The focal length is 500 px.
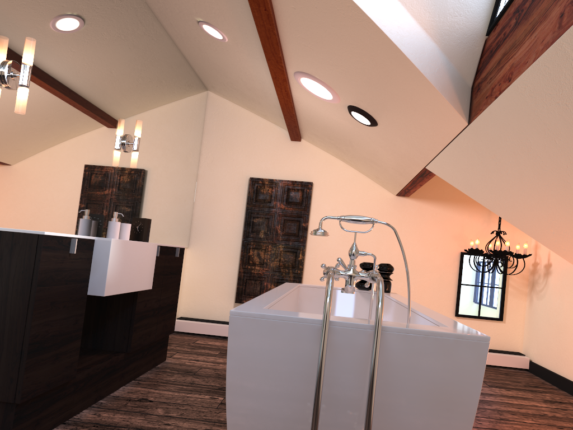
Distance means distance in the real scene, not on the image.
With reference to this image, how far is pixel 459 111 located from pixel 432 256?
8.95ft

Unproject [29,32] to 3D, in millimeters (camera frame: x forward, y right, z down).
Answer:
(2252, -1168, -917)

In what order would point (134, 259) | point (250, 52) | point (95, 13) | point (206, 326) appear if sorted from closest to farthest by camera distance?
point (134, 259), point (95, 13), point (250, 52), point (206, 326)

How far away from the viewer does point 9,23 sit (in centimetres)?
212

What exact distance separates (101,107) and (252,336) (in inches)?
80.1

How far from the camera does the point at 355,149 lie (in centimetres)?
427

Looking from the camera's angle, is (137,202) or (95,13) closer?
(95,13)

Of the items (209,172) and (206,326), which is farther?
(209,172)

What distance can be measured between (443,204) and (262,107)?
6.63 feet

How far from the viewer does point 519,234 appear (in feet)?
15.9

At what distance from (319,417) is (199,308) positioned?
12.2ft

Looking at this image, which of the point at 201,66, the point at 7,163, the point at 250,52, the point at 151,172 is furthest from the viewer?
the point at 201,66

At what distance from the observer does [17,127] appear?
2223 millimetres

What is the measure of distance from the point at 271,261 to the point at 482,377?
3533 mm

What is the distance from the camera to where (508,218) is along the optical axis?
262 cm

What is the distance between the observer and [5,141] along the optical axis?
7.05ft

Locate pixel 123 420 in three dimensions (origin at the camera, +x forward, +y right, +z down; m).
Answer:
(2.37, -0.78, 0.88)

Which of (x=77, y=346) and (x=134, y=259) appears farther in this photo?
(x=134, y=259)

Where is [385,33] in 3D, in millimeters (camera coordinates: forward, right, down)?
(2122, 425, -862)

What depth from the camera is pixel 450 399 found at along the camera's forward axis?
1.55m

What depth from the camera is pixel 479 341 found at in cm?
150

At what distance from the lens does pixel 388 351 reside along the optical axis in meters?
1.53

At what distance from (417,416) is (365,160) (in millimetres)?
3116
